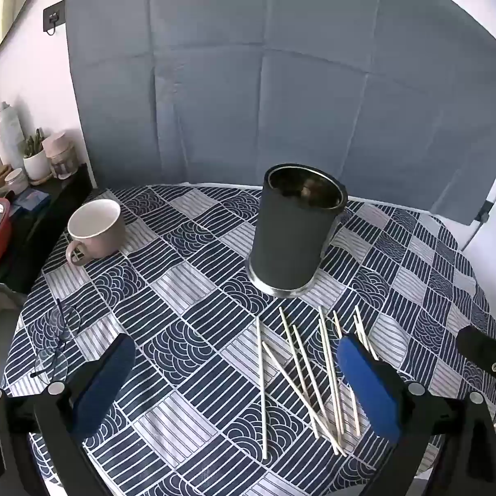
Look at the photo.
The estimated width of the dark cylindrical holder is ninety-seven millimetres.
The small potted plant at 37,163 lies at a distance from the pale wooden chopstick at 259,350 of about five hundred ninety-one millimetres.
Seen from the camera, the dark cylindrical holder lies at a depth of two hundred sixty-one millimetres.
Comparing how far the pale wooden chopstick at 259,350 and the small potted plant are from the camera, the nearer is the pale wooden chopstick.
